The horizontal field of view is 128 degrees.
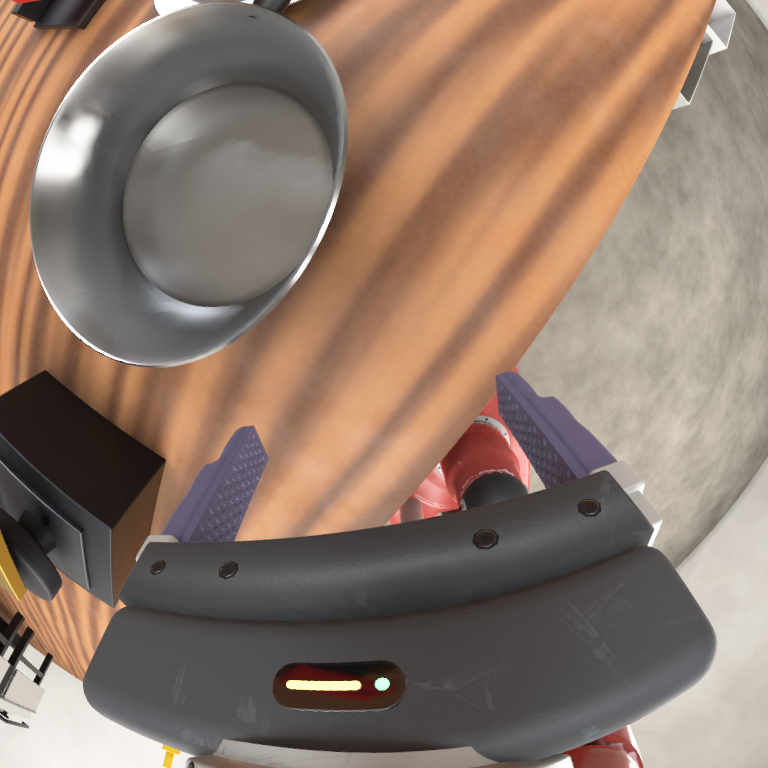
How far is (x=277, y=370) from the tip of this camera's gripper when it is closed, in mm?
99

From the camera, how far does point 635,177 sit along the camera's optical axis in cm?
17.1

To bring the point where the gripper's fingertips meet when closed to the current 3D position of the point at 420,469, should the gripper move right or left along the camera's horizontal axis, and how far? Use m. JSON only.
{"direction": "right", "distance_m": 0.032}

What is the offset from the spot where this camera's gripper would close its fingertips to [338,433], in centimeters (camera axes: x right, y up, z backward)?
(-2.8, -1.9, -8.8)

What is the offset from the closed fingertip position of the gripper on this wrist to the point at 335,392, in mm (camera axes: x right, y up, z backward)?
(-28, 11, -76)

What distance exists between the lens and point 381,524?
27.5cm

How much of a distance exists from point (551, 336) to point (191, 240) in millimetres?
1097

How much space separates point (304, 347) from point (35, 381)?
26.2 centimetres

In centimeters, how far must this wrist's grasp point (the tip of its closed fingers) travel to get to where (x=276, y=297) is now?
6.8

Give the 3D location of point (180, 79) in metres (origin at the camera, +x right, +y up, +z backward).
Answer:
(-0.122, 0.182, -0.121)

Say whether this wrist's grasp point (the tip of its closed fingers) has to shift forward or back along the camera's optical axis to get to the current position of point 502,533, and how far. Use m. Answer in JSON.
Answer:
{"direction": "back", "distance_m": 0.097}

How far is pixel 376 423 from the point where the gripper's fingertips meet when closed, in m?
0.087

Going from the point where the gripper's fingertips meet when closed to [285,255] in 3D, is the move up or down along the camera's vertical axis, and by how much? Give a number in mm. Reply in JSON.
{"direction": "up", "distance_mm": 92}

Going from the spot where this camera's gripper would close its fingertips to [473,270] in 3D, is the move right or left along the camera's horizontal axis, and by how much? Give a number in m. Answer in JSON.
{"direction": "right", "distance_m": 0.059}

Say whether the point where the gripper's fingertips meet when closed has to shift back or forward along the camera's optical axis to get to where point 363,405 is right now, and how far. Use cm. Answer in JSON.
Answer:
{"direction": "forward", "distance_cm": 8.0}

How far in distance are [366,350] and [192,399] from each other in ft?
0.443

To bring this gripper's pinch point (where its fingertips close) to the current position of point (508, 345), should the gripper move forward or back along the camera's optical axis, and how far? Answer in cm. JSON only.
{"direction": "forward", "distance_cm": 6.7}

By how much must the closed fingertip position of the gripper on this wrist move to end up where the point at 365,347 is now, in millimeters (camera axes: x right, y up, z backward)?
(-8, 39, -65)

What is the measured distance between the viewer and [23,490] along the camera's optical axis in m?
0.148

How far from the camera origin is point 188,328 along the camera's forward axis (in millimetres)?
167
